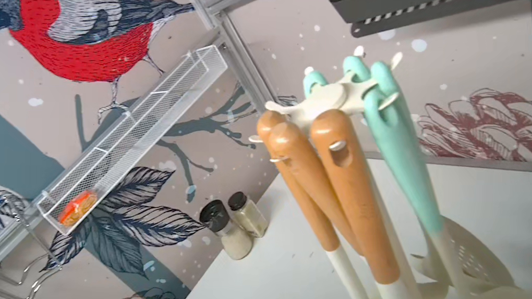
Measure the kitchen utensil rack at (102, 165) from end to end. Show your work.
Real span ≈ 46.2 cm
Edge pixels: (48, 221), (215, 45)
Span in the image = √((215 − 48)² + (221 − 45)²) = 243 px
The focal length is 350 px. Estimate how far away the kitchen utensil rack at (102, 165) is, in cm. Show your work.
Depth = focal length × real span / span in the image = 350 × 46.2 / 243 = 66.5 cm
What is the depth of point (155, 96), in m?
0.735
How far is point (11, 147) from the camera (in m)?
0.640
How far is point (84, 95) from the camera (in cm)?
69.7
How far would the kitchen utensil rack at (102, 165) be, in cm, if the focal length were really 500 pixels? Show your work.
Depth = focal length × real span / span in the image = 500 × 46.2 / 243 = 95.1 cm
